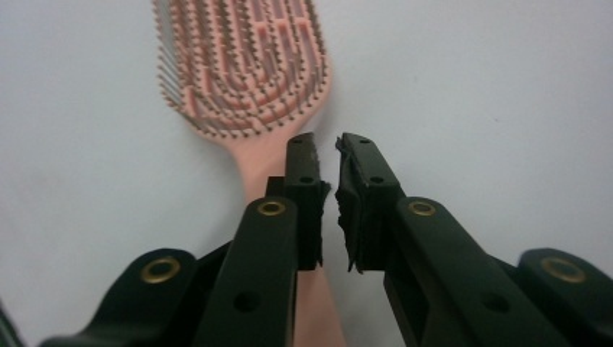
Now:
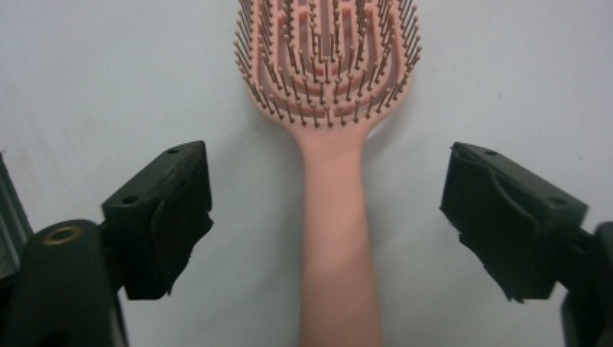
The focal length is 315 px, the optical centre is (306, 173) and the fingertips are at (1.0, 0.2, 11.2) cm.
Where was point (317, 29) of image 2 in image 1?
[237, 50]
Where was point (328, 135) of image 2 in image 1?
[257, 142]
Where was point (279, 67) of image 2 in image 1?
[208, 91]
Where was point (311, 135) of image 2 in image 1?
[242, 145]
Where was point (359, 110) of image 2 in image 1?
[284, 114]
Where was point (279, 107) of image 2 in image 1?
[212, 127]
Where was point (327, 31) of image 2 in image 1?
[245, 50]
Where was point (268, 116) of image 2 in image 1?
[203, 137]
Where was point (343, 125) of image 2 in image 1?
[269, 130]
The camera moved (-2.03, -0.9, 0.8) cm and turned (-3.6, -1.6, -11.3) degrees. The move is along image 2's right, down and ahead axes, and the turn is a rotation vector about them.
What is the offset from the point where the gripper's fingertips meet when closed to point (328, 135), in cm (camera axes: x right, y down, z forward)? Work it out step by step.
Match in image 1: (257, 142)
Lens distortion: small
Corrected for the turn = (257, 142) rotated by (3.6, 1.6, 11.3) degrees = (275, 114)
Disparity in x = 275 - 328 = -53 px
Pixels from centre = 275 - 306 = -31 px
Depth = (focal length * move right - pixels from centre * move ahead) / disparity = (315 * (-2.03) - (-31) * 0.8) / (-53) = (-639.45 - (-24.8)) / (-53) = -614.65 / (-53) = 11.6 cm
Right of the camera = (x - centre x) * depth / focal length = (328 - 306) * 11.6 / 315 = 0.8 cm
Down from the camera = (y - centre y) * depth / focal length = (135 - 173) * 11.6 / 315 = -1.4 cm
Offset = (right, down, depth) - fingertips = (0.8, -1.4, 11.6) - (1.0, 0.2, 11.2) = (-0.2, -1.6, 0.4) cm
Would closing now pinch that exact spot? maybe
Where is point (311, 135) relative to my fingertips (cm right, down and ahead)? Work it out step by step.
Match in image 1: (242, 145)
Lens distortion: small
Corrected for the turn = (242, 145) rotated by (3.6, 1.6, 11.3) degrees = (259, 114)
Disparity in x = 259 - 311 = -52 px
Pixels from centre = 259 - 306 = -47 px
Depth = (focal length * move right - pixels from centre * move ahead) / disparity = (315 * (-2.03) - (-47) * 0.8) / (-52) = (-639.45 - (-37.6)) / (-52) = -601.85 / (-52) = 11.6 cm
Right of the camera = (x - centre x) * depth / focal length = (311 - 306) * 11.6 / 315 = 0.2 cm
Down from the camera = (y - centre y) * depth / focal length = (135 - 173) * 11.6 / 315 = -1.4 cm
Offset = (right, down, depth) - fingertips = (0.2, -1.4, 11.6) - (1.0, 0.2, 11.2) = (-0.8, -1.6, 0.4) cm
Would closing now pinch that exact spot? maybe
